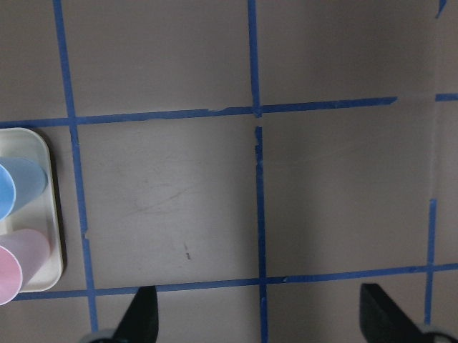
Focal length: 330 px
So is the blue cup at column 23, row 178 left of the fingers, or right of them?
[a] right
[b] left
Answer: [b] left
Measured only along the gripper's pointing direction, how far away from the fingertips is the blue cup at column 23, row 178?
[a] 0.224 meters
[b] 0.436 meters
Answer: [a] 0.224 meters
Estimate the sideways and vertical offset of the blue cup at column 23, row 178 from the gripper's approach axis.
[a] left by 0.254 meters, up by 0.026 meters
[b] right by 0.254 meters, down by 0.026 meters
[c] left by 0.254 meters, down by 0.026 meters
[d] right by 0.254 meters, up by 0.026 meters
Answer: [a] left by 0.254 meters, up by 0.026 meters
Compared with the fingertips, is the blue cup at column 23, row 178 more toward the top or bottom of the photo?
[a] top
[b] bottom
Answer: [a] top
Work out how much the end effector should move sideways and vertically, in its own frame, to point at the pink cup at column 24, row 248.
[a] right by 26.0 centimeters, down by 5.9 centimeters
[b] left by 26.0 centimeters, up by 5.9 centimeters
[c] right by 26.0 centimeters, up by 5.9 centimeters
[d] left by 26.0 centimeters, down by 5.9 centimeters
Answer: [d] left by 26.0 centimeters, down by 5.9 centimeters
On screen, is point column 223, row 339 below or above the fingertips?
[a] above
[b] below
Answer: [b] below
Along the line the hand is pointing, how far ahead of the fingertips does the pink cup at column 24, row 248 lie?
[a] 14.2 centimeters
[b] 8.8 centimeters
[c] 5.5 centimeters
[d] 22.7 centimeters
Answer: [d] 22.7 centimeters
